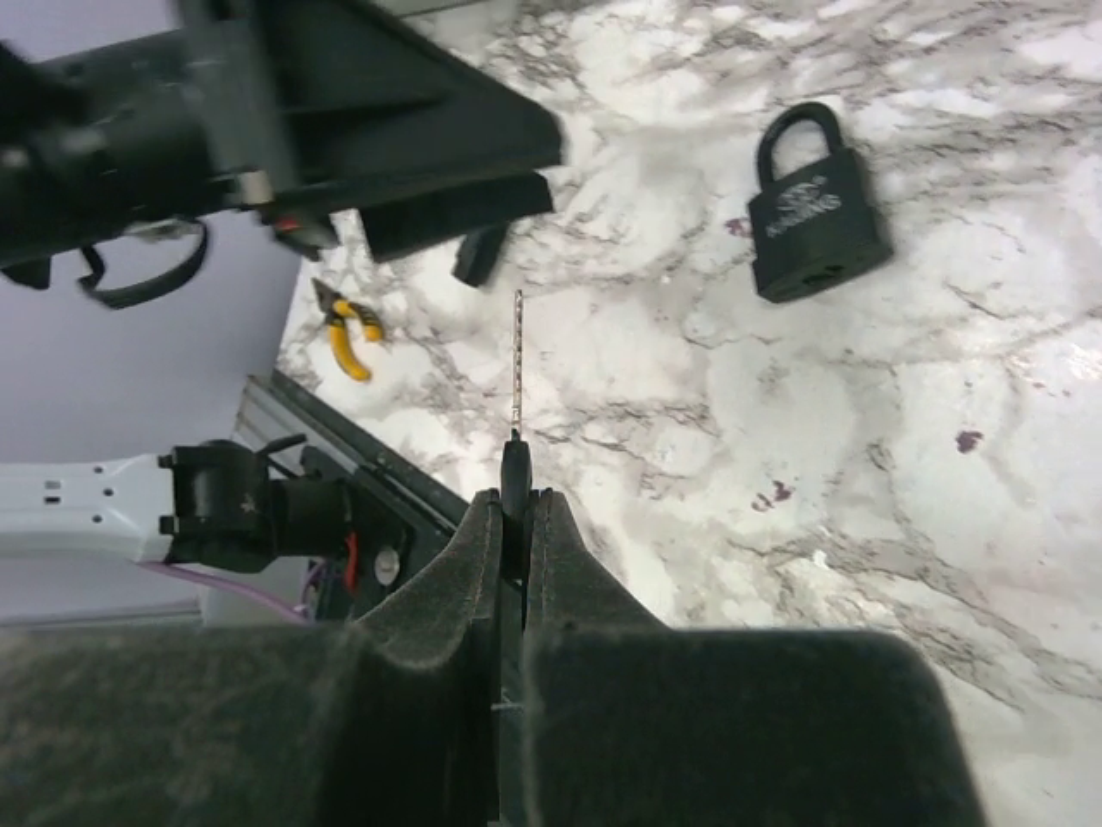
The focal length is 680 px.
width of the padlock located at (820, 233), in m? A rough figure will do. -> 0.05
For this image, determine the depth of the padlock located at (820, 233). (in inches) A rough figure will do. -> 11
